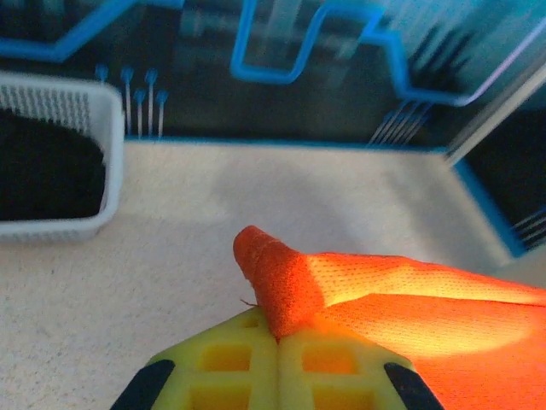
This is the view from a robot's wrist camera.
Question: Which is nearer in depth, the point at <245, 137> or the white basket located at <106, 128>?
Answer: the white basket located at <106, 128>

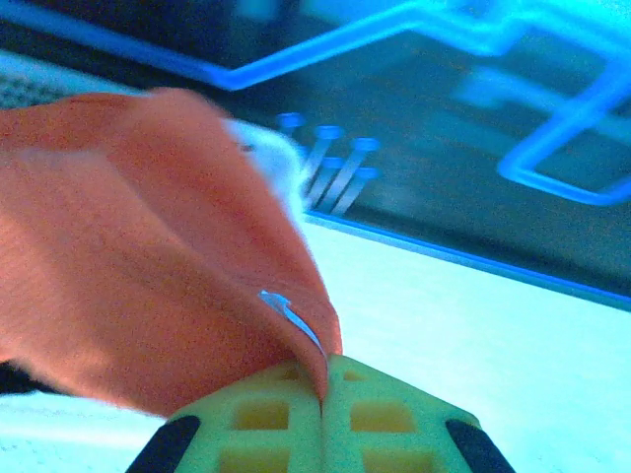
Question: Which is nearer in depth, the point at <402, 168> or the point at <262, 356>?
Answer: the point at <262, 356>

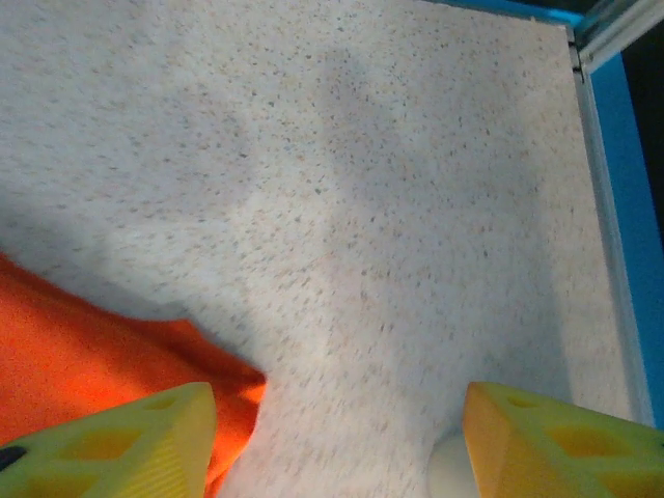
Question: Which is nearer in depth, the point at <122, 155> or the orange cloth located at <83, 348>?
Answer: the orange cloth located at <83, 348>

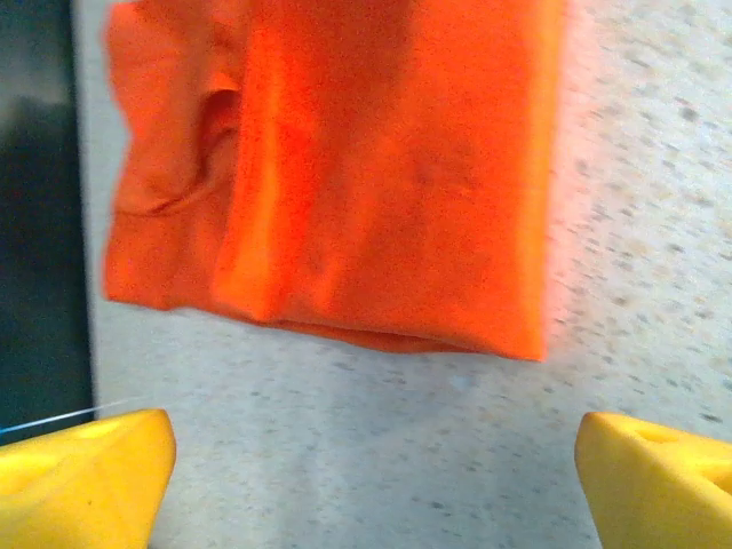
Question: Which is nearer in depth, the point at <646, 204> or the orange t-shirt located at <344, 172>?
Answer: the point at <646, 204>

